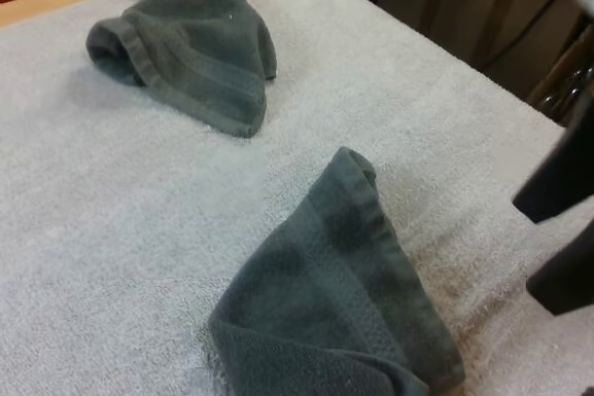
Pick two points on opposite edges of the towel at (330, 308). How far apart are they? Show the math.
Actual span ≈ 15.3 cm
Opposite edges: (221, 359), (413, 270)
Apparent span = √((413 - 221)² + (359 - 270)²) = 212 px
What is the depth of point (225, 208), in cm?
49.8
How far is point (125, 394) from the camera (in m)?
0.391
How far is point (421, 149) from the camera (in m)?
0.600
